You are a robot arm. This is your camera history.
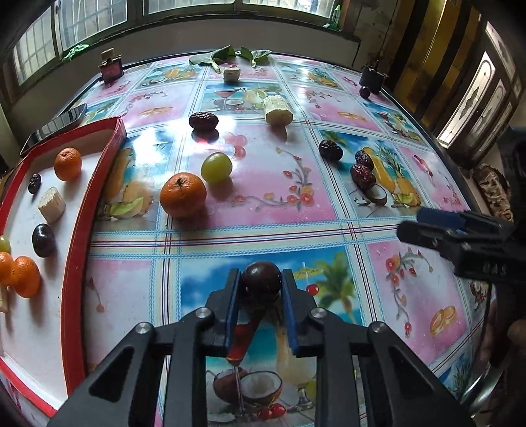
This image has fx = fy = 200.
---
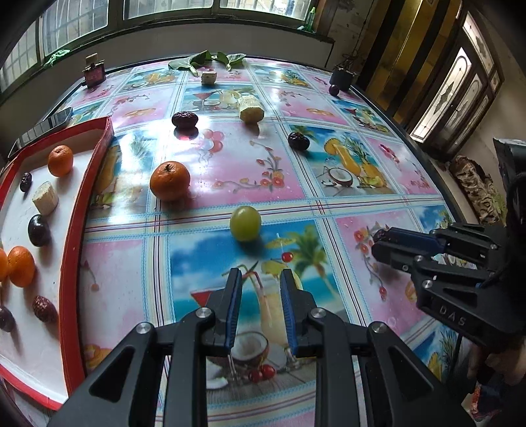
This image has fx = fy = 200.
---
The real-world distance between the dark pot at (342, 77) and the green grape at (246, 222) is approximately 19.5 inches.
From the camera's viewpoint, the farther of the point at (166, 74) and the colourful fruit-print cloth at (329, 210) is the point at (166, 74).
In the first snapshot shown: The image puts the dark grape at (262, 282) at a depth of 4.2 inches.
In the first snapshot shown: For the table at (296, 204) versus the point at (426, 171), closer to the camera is the table at (296, 204).
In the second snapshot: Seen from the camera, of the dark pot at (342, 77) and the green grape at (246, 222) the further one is the dark pot.
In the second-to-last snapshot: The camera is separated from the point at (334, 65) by 16.4 inches.
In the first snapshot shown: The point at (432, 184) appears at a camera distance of 8.3 inches.
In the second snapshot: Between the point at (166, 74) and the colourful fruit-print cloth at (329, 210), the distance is 16.6 inches.
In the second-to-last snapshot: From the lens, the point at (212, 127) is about 7.5 inches away.
